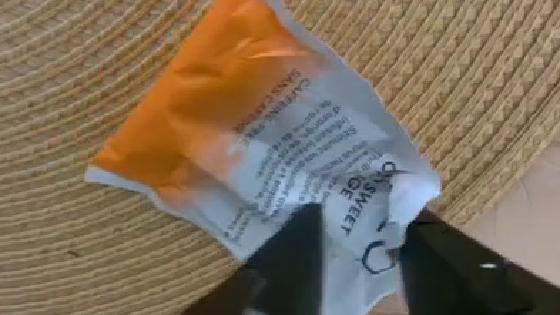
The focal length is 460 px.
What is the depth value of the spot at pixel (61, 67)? The depth is 10.5 centimetres.
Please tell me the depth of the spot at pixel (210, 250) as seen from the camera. Somewhere near 11.9 centimetres.
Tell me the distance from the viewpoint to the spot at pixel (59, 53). Roughly 10.4 centimetres from the viewpoint.
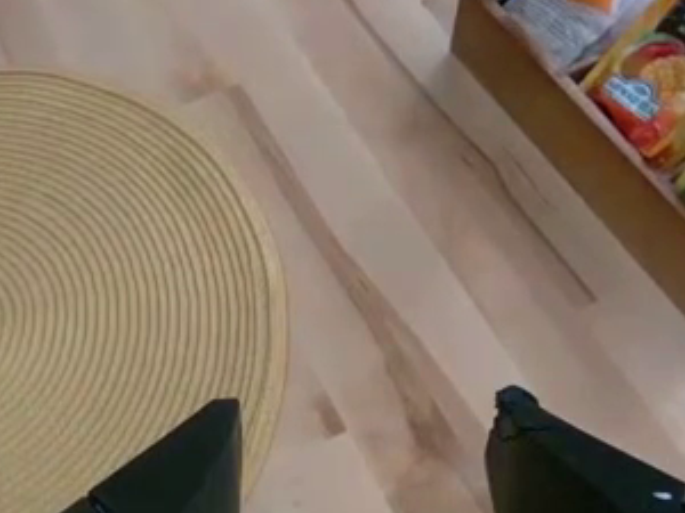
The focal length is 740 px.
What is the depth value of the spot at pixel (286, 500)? The depth is 32.2 centimetres.
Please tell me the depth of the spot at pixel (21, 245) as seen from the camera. Somewhere near 38.9 centimetres.
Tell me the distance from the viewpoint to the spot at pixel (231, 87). Roughly 45.2 centimetres from the viewpoint.
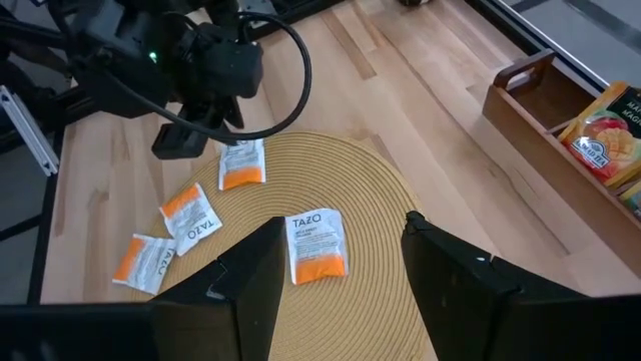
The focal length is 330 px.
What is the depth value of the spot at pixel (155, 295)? The depth is 38.4 centimetres.
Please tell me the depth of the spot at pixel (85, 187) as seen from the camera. Somewhere near 50.8 centimetres.
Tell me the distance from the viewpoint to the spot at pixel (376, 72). Roughly 48.3 centimetres from the viewpoint.
